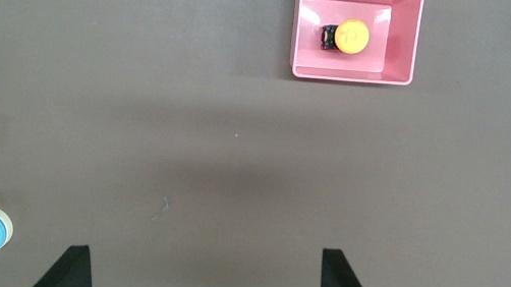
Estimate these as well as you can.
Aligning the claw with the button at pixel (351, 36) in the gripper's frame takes 14.4 centimeters right and 11.6 centimeters up.
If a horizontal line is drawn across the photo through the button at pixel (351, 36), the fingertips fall below it.
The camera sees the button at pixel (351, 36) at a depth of 44.4 centimeters.
